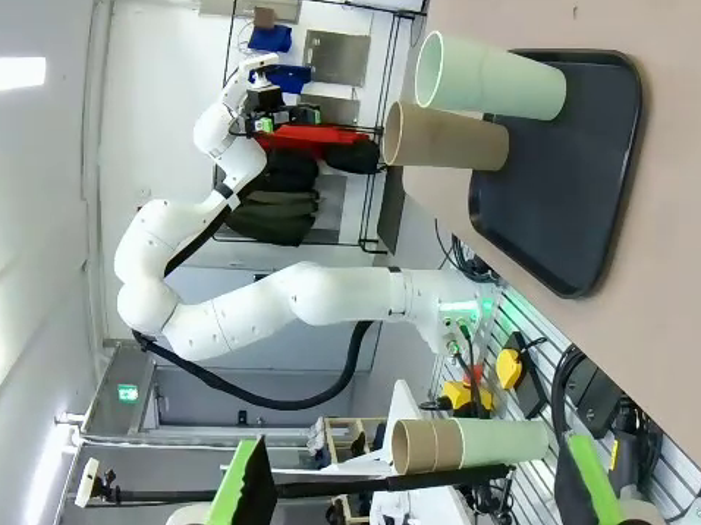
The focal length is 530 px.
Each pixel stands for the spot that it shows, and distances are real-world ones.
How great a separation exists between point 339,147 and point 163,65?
5.446 feet

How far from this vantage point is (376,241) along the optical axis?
400.9 cm

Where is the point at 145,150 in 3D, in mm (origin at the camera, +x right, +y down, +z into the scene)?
(-1693, -947, 4163)

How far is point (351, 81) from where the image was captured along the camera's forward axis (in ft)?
12.875

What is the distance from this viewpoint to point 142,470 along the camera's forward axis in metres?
3.915

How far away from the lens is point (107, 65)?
397.0 cm

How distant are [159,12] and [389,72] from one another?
194.3 centimetres

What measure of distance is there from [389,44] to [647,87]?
3.712 m

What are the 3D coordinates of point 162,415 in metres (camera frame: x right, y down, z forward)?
(-1.711, 1.344, 4.467)

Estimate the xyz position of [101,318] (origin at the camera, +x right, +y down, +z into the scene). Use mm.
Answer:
(-2298, 480, 4556)

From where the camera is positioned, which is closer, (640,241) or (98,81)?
(640,241)

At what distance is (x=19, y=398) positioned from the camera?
10.345 ft

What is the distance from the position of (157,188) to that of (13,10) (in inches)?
76.37

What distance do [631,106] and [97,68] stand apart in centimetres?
445.1

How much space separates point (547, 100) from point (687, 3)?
195 millimetres

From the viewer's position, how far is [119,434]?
4.097 m

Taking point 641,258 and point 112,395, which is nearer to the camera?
point 641,258

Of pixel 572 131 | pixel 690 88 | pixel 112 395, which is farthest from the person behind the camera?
pixel 112 395

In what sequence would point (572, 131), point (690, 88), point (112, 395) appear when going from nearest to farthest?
point (690, 88) < point (572, 131) < point (112, 395)

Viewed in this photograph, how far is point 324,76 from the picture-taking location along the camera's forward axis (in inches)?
154.11

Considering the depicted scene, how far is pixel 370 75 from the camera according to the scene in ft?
12.821

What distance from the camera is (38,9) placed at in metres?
2.998

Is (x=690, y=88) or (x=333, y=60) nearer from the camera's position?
(x=690, y=88)
